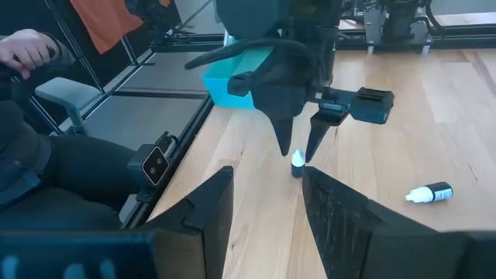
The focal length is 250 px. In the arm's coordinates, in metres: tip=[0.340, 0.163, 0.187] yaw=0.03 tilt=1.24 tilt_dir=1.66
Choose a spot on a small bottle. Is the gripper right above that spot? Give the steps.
Small bottle: at (435, 192)
Going straight down, the gripper lands: below the image
Error right in the image: about 0.178 m
Error up in the image: about 0.106 m
Image right, in the arm's axes = (cos(yaw), sin(yaw)) = (cos(0.03), sin(0.03)) = (1.000, 0.030)
Image up, in the arm's axes = (-sin(yaw), cos(yaw)) = (-0.030, 1.000)
Move = error right * image right + error up * image up = 0.178 * (1.000, 0.030) + 0.106 * (-0.030, 1.000) = (0.175, 0.111) m
New position = tip + move = (0.340, 0.163) + (0.175, 0.111) = (0.515, 0.274) m
Length of the move = sqrt(0.175^2 + 0.111^2) = 0.207 m
Lined up (within 0.02 m)? 0.207 >= 0.02, so no
